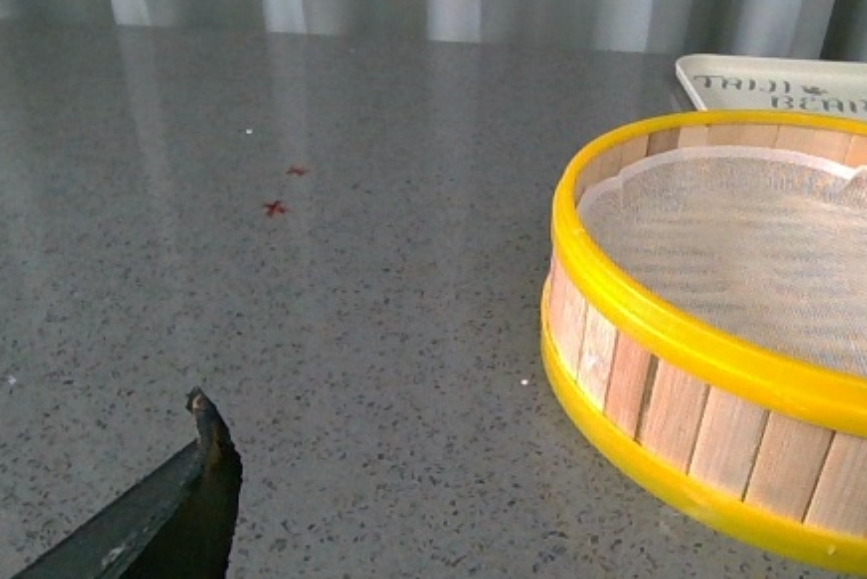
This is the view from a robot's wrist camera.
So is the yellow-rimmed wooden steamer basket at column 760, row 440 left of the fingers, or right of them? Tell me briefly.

Easy: right.

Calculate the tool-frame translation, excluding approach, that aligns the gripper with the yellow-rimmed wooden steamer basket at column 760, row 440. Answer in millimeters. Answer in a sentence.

You'd move 67 millimetres right and 80 millimetres down.

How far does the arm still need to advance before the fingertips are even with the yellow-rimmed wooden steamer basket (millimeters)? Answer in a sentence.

The yellow-rimmed wooden steamer basket is 95 millimetres ahead.

